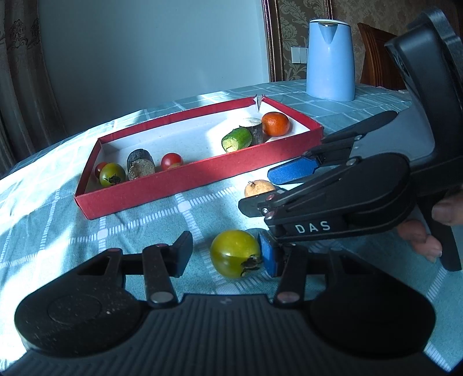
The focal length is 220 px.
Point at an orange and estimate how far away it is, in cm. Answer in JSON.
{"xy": [275, 123], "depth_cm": 30.3}
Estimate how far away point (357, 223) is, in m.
0.087
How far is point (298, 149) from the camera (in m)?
0.258
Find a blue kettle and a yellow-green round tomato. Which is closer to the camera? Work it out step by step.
Blue kettle: pixel (330, 59), depth: about 44.9 cm
Yellow-green round tomato: pixel (233, 247), depth: about 12.4 cm
Depths: 12.4 < 44.9
Closer: yellow-green round tomato
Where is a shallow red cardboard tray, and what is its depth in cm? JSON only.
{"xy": [97, 201], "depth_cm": 19.6}
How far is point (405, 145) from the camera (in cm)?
8.6
